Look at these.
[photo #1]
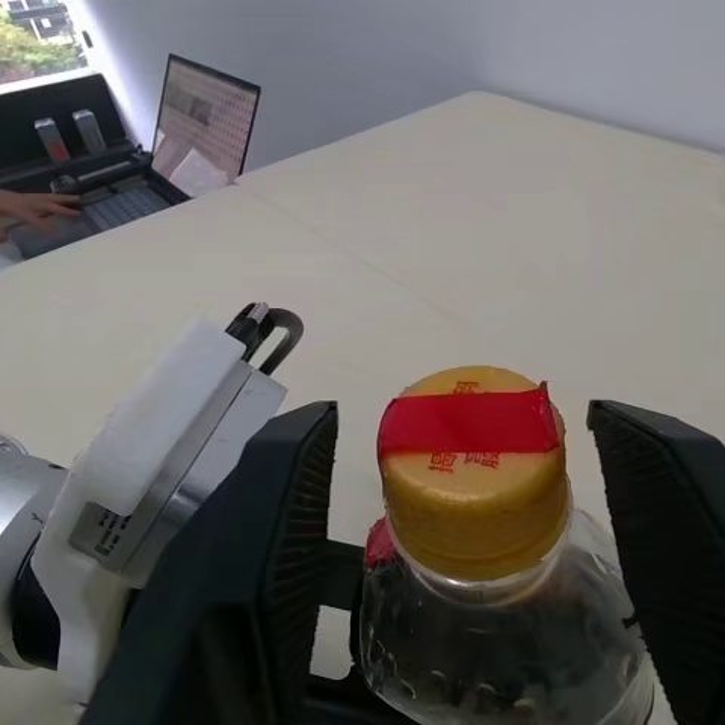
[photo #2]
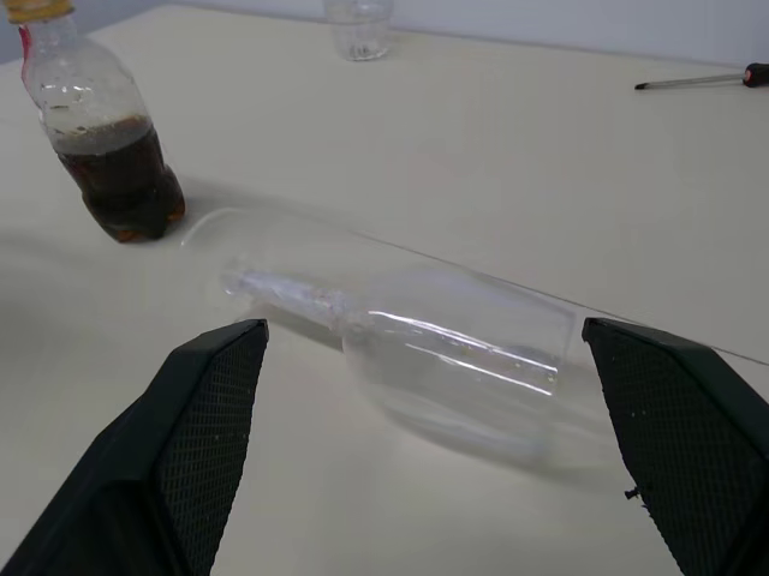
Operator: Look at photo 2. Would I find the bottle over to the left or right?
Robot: Left.
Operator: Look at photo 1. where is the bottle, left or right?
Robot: Right.
